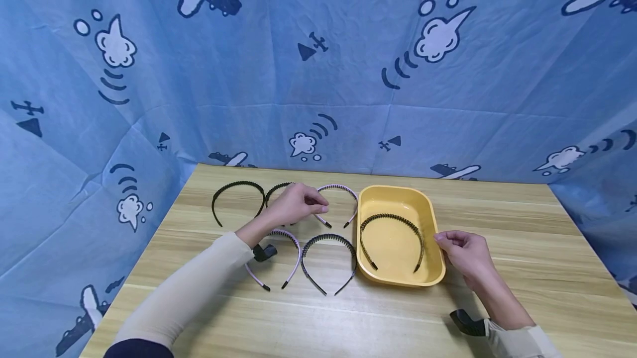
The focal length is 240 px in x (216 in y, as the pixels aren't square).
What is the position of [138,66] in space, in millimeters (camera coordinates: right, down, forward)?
(-359, -262, 499)

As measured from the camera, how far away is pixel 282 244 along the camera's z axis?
55.4cm

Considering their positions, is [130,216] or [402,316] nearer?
[402,316]

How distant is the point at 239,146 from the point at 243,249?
1.241 ft

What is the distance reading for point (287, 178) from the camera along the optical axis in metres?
0.694

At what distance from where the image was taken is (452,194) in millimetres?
635

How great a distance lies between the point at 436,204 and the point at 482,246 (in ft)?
0.682

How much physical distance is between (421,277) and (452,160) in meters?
0.339

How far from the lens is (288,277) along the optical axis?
19.64 inches

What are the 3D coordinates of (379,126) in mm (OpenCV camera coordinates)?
(168, -137, 563)

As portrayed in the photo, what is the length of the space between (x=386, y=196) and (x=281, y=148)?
1.018 feet

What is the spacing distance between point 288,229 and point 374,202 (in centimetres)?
22.4

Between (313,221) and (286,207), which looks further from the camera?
(313,221)

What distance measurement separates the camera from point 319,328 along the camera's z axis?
1.441ft

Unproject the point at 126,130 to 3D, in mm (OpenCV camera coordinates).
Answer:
(-399, -117, 519)

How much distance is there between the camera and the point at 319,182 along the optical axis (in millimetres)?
682

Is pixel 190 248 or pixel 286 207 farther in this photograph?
pixel 190 248

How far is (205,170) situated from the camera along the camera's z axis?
730 millimetres

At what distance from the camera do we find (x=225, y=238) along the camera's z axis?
1.285ft

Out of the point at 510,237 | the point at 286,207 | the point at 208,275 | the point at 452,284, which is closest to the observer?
the point at 208,275

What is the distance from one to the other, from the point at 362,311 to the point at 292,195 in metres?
0.282

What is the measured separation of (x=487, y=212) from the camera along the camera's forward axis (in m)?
0.592

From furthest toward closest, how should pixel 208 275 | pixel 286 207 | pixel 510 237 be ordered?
pixel 510 237 > pixel 286 207 > pixel 208 275
